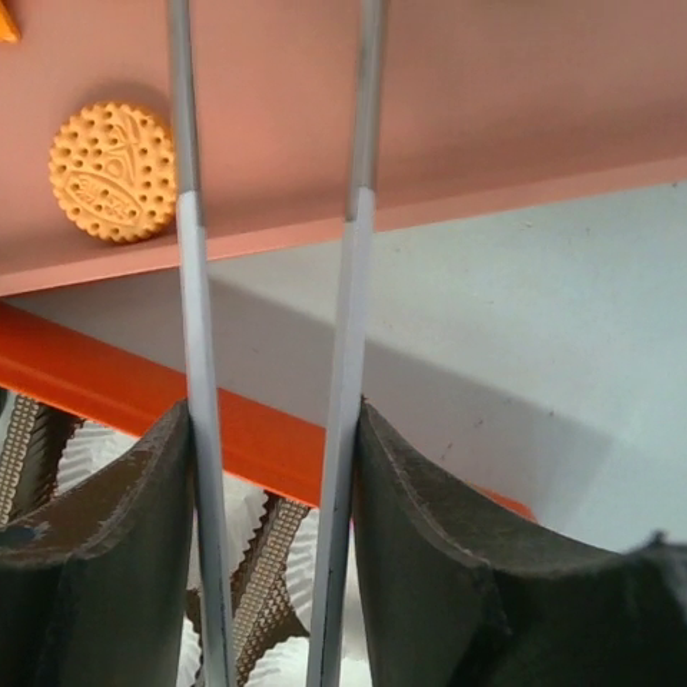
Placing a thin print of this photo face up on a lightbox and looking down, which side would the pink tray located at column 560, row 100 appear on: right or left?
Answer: Right
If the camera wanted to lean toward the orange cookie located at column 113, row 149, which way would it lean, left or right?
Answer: Left
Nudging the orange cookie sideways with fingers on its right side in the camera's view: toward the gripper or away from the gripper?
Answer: Away from the gripper
